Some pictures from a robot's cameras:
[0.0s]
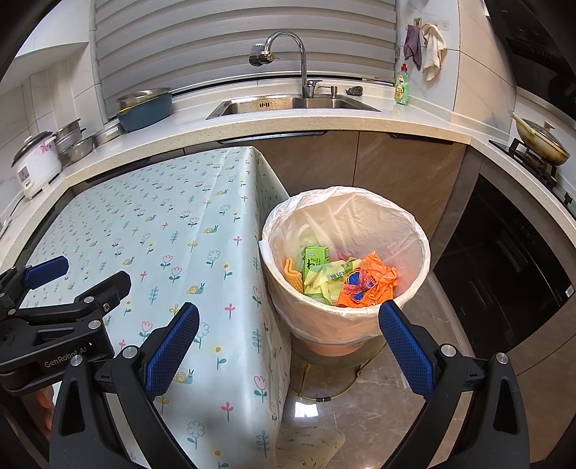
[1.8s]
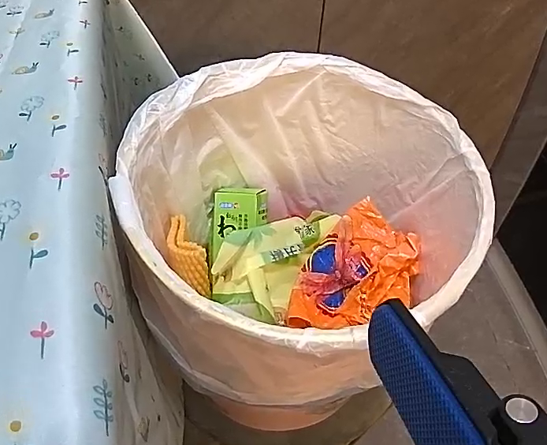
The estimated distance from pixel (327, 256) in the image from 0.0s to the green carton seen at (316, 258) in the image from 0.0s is 2.5 centimeters.
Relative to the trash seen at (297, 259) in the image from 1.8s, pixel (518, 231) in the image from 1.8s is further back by 66.6 centimeters.
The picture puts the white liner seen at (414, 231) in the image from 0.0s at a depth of 31.6 centimeters.
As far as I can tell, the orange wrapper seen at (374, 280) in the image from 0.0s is 38.5 centimeters from the camera.
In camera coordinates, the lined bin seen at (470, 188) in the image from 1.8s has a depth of 32.1 centimeters.
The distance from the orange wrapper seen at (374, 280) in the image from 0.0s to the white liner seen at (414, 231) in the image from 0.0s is 11.8 centimeters.
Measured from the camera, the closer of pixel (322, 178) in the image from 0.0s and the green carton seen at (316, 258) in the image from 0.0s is the green carton seen at (316, 258) in the image from 0.0s.
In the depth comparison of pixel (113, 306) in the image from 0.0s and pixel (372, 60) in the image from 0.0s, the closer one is pixel (113, 306) in the image from 0.0s.
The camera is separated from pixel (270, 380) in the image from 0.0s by 18.6 centimeters.
